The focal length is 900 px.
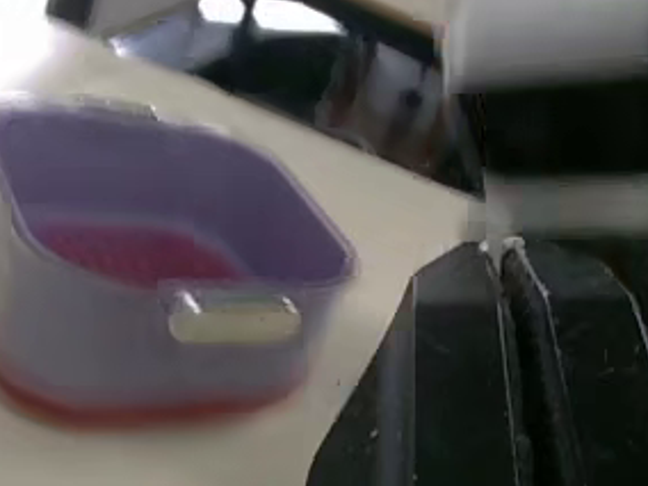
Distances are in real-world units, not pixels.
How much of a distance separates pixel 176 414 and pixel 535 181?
259 mm

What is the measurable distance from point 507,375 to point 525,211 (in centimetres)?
9.1

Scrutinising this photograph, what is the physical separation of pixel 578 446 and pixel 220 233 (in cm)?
42.2

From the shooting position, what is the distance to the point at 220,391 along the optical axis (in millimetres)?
387

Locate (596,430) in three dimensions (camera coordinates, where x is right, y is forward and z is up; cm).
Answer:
(1.9, 6.1, -1.3)

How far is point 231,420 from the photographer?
386 mm

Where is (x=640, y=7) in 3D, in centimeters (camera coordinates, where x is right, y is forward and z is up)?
(4.8, 13.2, 3.6)

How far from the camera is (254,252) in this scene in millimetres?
460

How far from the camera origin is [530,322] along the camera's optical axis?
7.3 centimetres

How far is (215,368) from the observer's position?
37.6 cm

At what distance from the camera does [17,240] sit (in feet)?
1.064

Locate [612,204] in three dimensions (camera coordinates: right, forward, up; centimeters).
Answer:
(4.9, 15.0, 0.7)

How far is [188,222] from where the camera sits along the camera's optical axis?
18.99 inches

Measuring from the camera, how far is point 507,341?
7.2 cm

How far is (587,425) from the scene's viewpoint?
0.062 metres
